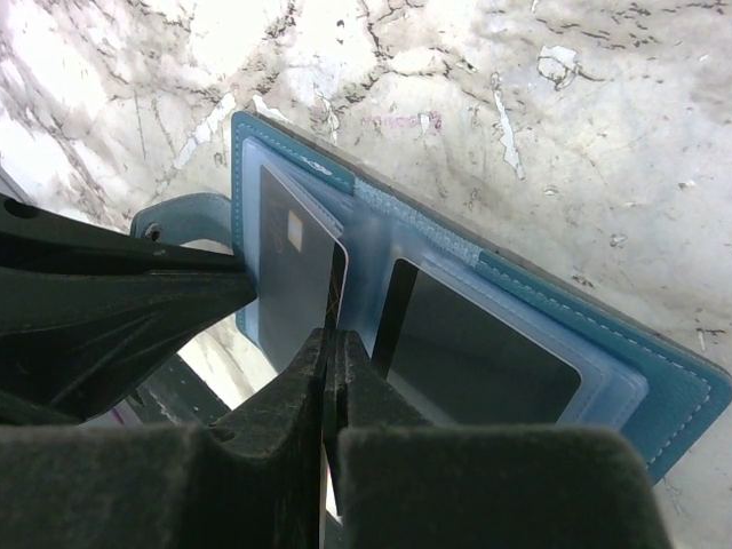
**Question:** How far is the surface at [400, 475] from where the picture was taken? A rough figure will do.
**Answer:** 0.03 m

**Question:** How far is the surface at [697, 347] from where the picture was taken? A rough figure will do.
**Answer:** 0.10 m

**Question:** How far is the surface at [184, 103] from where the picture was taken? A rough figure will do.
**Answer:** 0.20 m

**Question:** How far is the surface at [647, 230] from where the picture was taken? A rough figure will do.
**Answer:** 0.10 m

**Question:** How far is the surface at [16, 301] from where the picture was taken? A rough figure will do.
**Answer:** 0.13 m

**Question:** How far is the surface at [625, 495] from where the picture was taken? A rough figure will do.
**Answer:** 0.03 m

